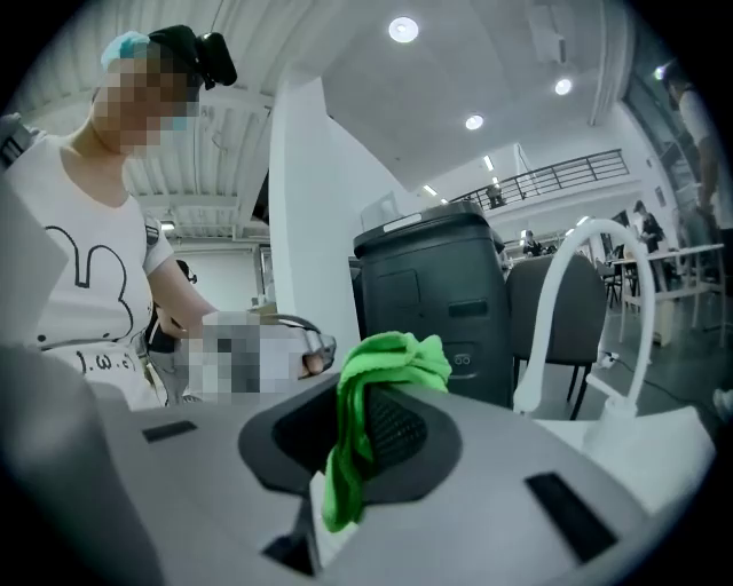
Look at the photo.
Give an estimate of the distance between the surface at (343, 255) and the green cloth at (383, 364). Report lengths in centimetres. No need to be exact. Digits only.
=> 59
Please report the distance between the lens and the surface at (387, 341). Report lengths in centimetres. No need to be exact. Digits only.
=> 9
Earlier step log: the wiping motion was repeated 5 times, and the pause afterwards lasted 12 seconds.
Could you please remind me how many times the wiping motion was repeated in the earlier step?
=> The wiping motion was repeated 5 times.
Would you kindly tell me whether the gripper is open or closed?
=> I can't tell whether the gripper is open or closed, because its jaws aren't clearly visible.
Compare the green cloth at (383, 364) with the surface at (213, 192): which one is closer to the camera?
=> green cloth at (383, 364)
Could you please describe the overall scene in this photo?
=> This is a fisheye view of a bright indoor space with a high ceiling, round ceiling lights and a railed upper level. A person in a white shirt with a cartoon design and a head-mounted device stands on the left, and a bright green cloth is draped in the foreground. Behind it are a large dark bin-like container, a chair, a white curved faucet-like fixture and some people in the distance.
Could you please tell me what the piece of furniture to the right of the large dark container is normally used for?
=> Sitting on.
